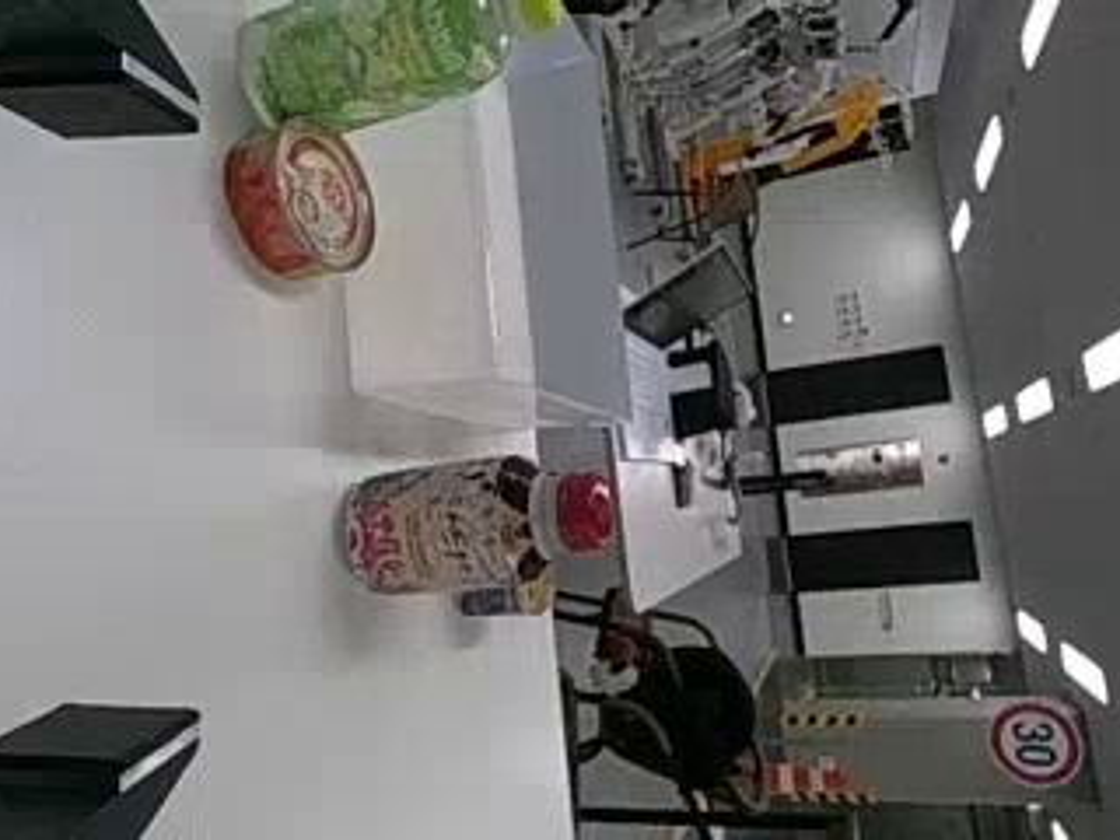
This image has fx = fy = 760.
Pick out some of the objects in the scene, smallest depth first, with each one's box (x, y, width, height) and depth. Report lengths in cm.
1. green plastic bottle: [238, 0, 329, 130]; 35.6 cm
2. bottle with red cap: [343, 455, 269, 140]; 35.7 cm
3. clear plastic box: [343, 24, 287, 406]; 39.0 cm
4. black computer monitor: [623, 245, 129, 105]; 136.2 cm
5. black office chair: [665, 336, 73, 105]; 163.1 cm
6. black office chair: [553, 588, 213, 248]; 167.0 cm
7. round speed limit sign: [990, 700, 95, 88]; 398.6 cm

